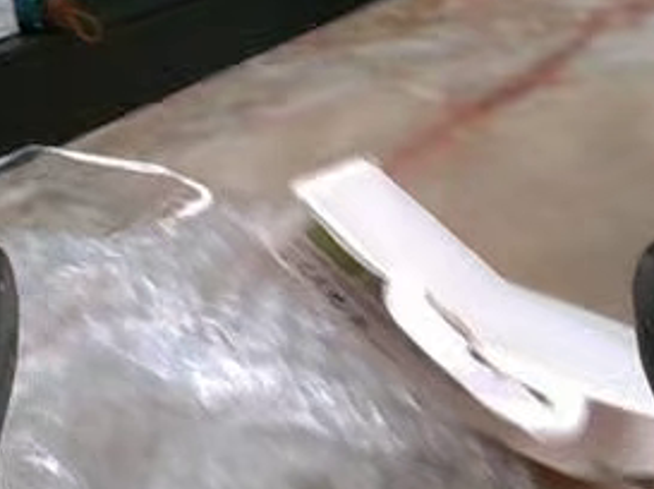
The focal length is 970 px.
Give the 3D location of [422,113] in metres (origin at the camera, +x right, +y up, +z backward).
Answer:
(0.041, 0.057, -0.444)

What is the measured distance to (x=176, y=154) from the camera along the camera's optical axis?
1.397 feet

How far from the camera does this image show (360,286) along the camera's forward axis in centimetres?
23.0

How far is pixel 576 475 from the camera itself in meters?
0.213

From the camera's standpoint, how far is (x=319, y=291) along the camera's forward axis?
0.744ft

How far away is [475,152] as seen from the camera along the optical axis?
405 mm

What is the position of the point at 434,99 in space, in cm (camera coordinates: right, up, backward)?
(4.7, 6.5, -45.7)

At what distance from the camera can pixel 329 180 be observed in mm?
267

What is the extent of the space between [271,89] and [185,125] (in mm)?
53

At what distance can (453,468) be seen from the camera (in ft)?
0.683

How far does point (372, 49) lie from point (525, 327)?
0.990 ft

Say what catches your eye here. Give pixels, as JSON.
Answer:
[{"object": "bag", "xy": [154, 430]}]

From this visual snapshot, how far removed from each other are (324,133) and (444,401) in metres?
0.239

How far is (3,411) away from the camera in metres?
0.095
